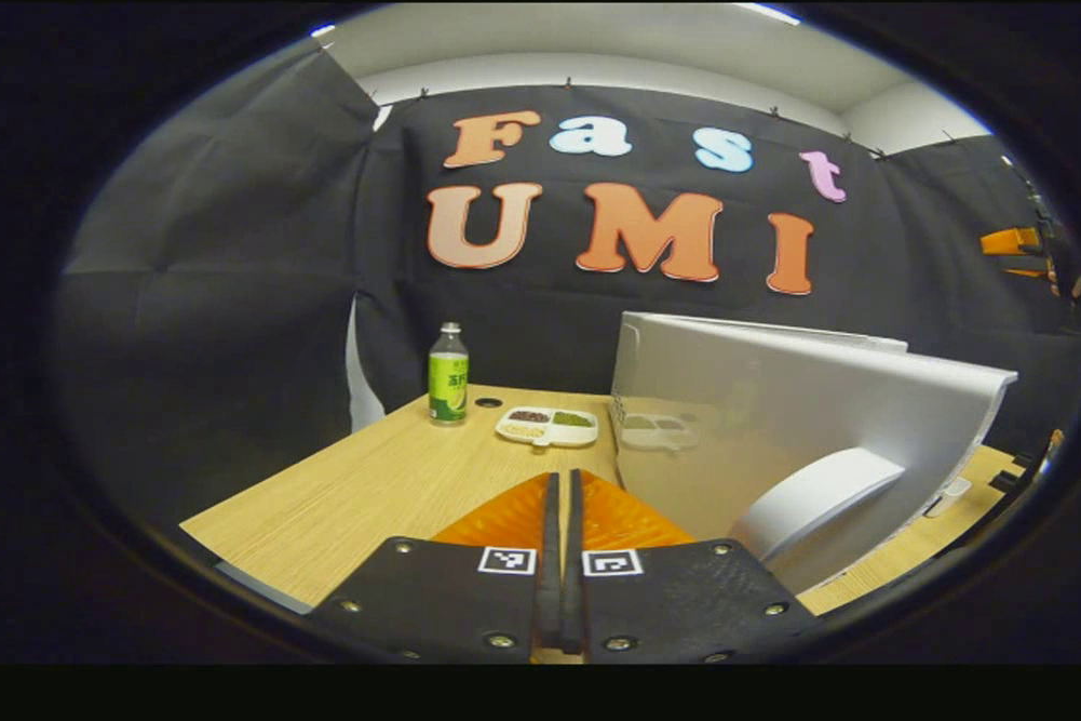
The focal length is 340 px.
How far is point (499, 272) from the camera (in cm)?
89.2
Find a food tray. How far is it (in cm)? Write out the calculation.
Position in the image: (549, 426)
Edge pixels: (496, 425), (598, 429)
Span in the image = sqrt((598 - 496)^2 + (429 - 425)^2) = 102 px
Real span ≈ 17.6 cm
Depth = focal length * real span / span in the image = 340 * 17.6 / 102 = 58.7 cm
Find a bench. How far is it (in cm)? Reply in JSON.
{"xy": [377, 485], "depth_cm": 32.2}
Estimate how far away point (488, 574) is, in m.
0.065
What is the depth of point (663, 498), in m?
0.248
